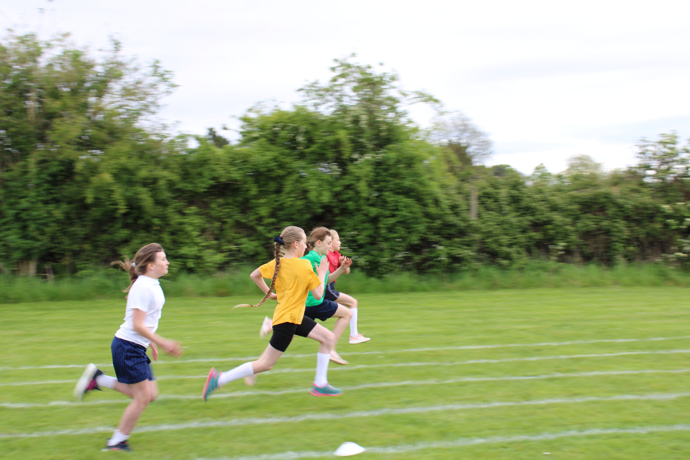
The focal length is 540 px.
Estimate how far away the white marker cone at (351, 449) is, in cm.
382.4
